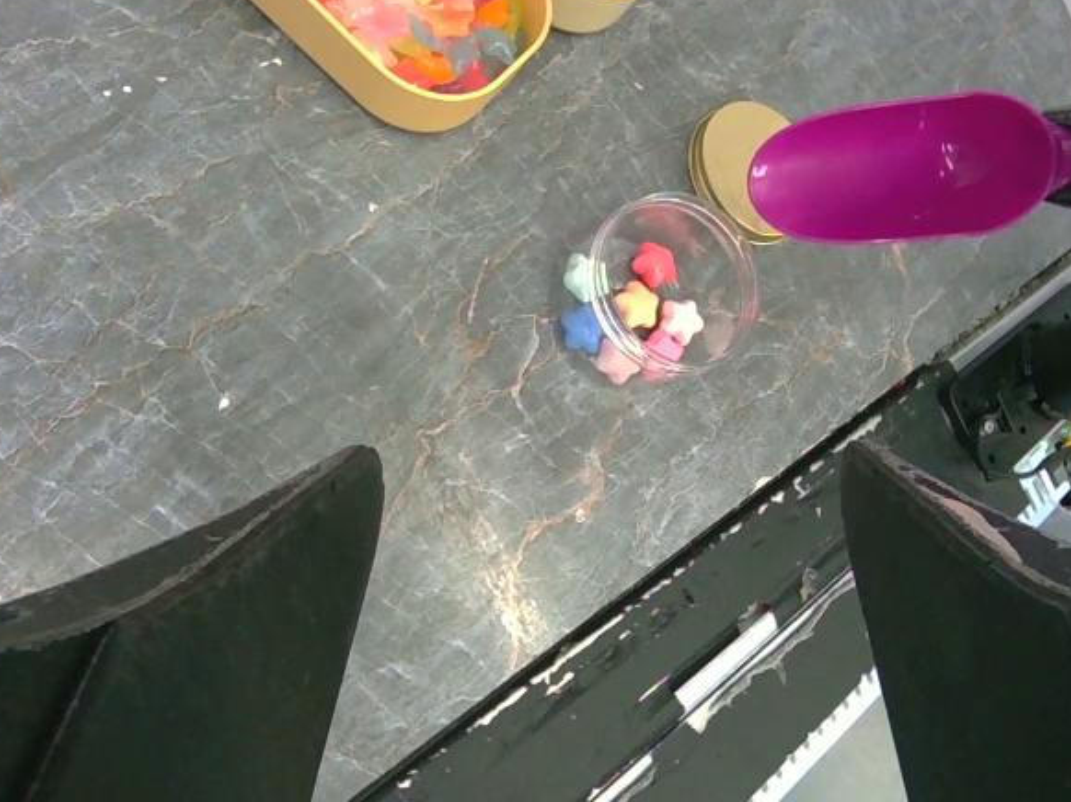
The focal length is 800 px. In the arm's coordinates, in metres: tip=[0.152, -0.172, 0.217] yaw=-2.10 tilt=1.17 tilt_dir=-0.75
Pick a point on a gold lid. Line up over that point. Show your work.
Gold lid: at (744, 122)
Spot straight below the gripper: (381, 512)
Offset right in the picture ≈ 0.189 m
Offset up in the picture ≈ 0.222 m
Picture right, in the arm's axes = (cos(yaw), sin(yaw)) = (cos(-2.10), sin(-2.10)) = (-0.505, -0.863)
Picture up, in the arm's axes = (-sin(yaw), cos(yaw)) = (0.863, -0.505)
Move = offset right · picture right + offset up · picture up = 0.189 · (-0.505, -0.863) + 0.222 · (0.863, -0.505) = (0.096, -0.275) m
Target = tip + move = (0.152, -0.172) + (0.096, -0.275) = (0.248, -0.447) m
Distance to move = √(0.096² + (-0.275)²) = 0.291 m
Lined up before the move (within 0.02 m)? 0.291 ≥ 0.02, so no
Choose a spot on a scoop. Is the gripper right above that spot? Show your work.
Scoop: at (906, 168)
Spot straight below the gripper: (381, 512)
Offset right in the picture ≈ 0.180 m
Offset up in the picture ≈ 0.138 m
Picture right, in the arm's axes = (cos(yaw), sin(yaw)) = (cos(-2.10), sin(-2.10)) = (-0.505, -0.863)
Picture up, in the arm's axes = (-sin(yaw), cos(yaw)) = (0.863, -0.505)
Move = offset right · picture right + offset up · picture up = 0.180 · (-0.505, -0.863) + 0.138 · (0.863, -0.505) = (0.028, -0.225) m
Target = tip + move = (0.152, -0.172) + (0.028, -0.225) = (0.180, -0.397) m
Distance to move = √(0.028² + (-0.225)²) = 0.227 m
Lined up (within 0.02 m)? 0.227 ≥ 0.02, so no
